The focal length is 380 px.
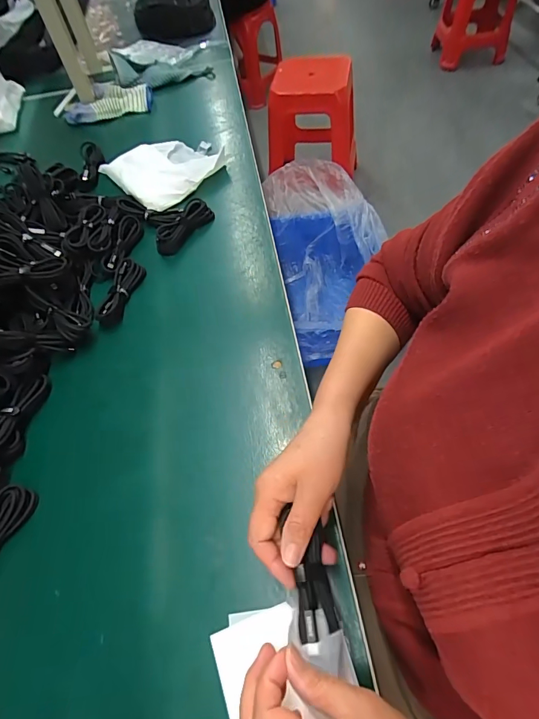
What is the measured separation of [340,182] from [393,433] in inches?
56.32

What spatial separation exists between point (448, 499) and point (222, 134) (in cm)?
80.3

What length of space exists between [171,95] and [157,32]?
1.029 feet

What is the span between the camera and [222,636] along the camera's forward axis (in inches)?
12.50

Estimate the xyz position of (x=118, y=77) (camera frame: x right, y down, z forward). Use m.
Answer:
(-0.344, -0.644, 0.873)

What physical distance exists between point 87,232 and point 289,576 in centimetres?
53.9

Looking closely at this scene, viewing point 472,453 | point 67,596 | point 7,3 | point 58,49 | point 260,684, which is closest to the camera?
point 472,453

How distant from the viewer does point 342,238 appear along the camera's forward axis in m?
1.478

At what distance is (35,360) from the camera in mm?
458

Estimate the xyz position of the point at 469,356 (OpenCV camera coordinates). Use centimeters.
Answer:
(11.5, -0.2, 22.1)

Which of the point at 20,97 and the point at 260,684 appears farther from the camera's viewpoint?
the point at 20,97

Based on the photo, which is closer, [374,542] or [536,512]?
[536,512]

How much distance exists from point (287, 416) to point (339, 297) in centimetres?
113.9

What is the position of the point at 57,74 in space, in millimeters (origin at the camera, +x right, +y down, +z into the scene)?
(-464, -624, 836)

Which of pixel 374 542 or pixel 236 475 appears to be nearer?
pixel 374 542

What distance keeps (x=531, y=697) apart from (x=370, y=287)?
328 millimetres

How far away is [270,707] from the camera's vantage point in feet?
0.739

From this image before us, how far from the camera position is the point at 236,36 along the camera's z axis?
6.721ft

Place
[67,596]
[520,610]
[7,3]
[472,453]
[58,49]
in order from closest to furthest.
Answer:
[520,610] < [472,453] < [67,596] < [58,49] < [7,3]

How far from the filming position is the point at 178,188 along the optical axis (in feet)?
2.114

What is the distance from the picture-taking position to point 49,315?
49.7 centimetres

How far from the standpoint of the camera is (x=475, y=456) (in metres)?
0.208

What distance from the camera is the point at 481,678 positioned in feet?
0.614
